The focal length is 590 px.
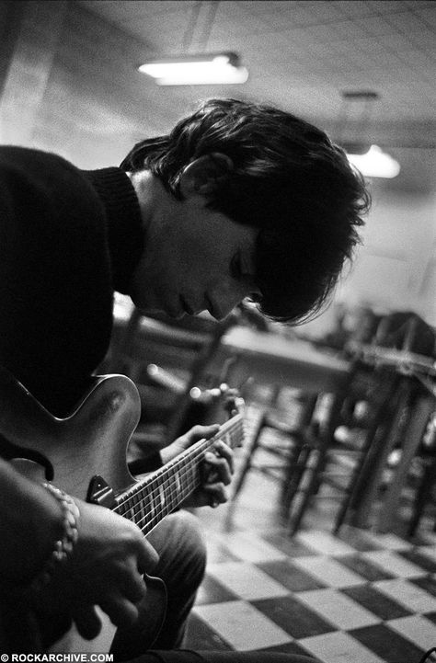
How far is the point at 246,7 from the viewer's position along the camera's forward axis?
4691 millimetres

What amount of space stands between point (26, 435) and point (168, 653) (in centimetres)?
43

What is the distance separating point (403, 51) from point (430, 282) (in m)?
5.04

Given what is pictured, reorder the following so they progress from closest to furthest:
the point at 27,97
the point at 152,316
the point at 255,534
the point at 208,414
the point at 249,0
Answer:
1. the point at 208,414
2. the point at 152,316
3. the point at 255,534
4. the point at 249,0
5. the point at 27,97

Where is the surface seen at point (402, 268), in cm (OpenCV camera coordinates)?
(238, -81, 762)

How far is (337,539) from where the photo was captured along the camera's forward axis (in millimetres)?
3006

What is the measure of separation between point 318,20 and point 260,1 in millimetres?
570

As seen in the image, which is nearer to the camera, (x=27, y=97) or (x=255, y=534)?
(x=255, y=534)

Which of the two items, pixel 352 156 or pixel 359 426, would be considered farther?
pixel 352 156

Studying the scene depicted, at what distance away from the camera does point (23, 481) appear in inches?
25.0

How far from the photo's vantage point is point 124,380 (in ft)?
2.95

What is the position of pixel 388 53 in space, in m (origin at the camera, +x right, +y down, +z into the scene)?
(0.96, -1.57, 3.33)

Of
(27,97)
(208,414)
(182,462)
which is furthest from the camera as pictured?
(27,97)

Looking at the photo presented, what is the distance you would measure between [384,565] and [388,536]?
0.60m

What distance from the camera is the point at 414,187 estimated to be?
2553 mm

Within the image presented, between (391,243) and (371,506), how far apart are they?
224cm

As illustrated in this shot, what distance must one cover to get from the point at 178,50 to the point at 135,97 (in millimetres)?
874

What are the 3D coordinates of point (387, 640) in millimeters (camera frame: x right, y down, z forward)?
(345, 627, 1200)

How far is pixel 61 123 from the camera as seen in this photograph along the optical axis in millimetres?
6332

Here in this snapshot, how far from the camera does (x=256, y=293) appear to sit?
1.07 meters

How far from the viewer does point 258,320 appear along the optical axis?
4.08 m

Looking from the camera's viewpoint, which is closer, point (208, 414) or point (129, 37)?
point (208, 414)

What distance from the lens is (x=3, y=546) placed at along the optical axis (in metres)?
0.61
